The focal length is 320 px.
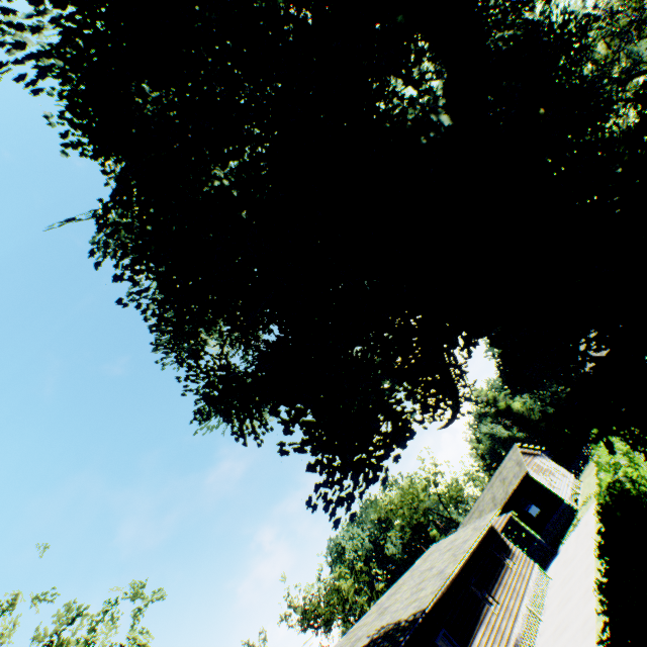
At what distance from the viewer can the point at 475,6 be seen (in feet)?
39.6

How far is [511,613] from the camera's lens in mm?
17562

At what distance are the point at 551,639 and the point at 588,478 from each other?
24.3m

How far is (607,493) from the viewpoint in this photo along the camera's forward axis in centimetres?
1085

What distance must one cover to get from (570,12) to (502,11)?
16.2ft

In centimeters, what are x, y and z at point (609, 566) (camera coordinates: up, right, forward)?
(-532, 625, 708)

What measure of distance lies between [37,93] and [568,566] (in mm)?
34009

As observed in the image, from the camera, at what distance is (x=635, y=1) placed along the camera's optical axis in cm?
2086

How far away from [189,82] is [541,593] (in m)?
34.8

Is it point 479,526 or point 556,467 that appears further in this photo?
point 556,467

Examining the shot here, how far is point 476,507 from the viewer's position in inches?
1422

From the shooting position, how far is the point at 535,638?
16.8 metres

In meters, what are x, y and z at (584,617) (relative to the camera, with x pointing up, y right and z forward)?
(-12.27, 10.92, 13.52)

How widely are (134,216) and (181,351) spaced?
9.58 meters

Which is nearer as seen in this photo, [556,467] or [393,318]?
[393,318]

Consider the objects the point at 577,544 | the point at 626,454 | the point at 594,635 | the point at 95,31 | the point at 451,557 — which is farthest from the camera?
the point at 577,544

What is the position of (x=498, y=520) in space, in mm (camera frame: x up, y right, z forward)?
(-15661, 13970, 25766)

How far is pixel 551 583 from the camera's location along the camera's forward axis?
21219 mm

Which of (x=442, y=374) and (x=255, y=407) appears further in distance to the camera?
(x=255, y=407)

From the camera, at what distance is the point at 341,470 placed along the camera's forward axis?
45.4ft

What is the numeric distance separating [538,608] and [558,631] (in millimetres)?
7003

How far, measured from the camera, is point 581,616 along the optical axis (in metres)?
13.8

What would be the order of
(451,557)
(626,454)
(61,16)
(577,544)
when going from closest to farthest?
(61,16)
(626,454)
(451,557)
(577,544)
